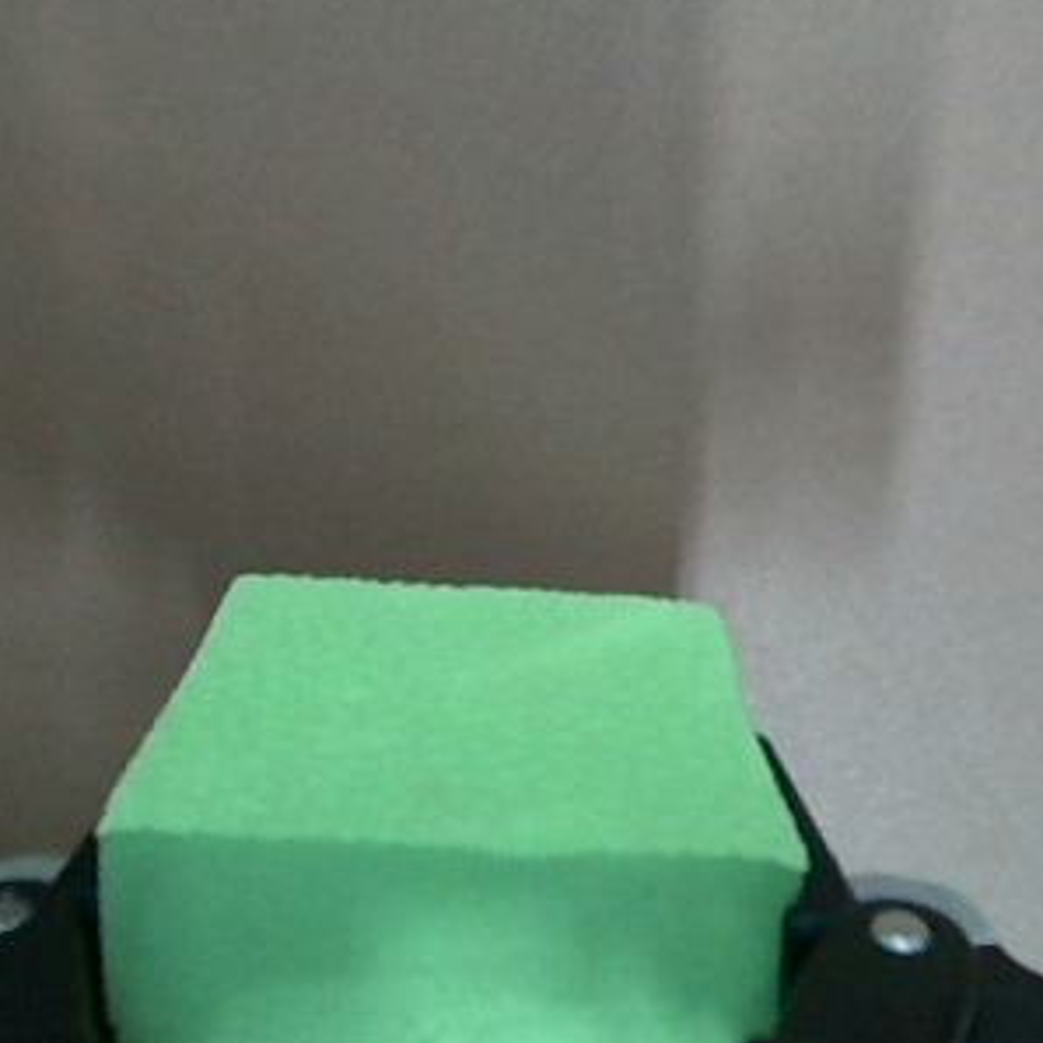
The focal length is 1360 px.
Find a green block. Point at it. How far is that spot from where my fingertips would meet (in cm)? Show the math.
Where the fingertips would meet: at (471, 839), depth ≈ 16.4 cm
Green block: at (456, 852), depth ≈ 11.2 cm
Forward = object depth - fingertip depth = 11.2 - 16.4 = -5.2 cm
Right of the fingertips ≈ 0.2 cm
Down from the fingertips ≈ -1.9 cm
Distance = √(forward² + right² + down²) = √((-5.2)² + 0.2² + (-1.9)²) = 5.5 cm
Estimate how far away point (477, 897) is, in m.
0.112
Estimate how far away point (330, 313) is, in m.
0.190
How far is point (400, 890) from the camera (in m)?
0.112
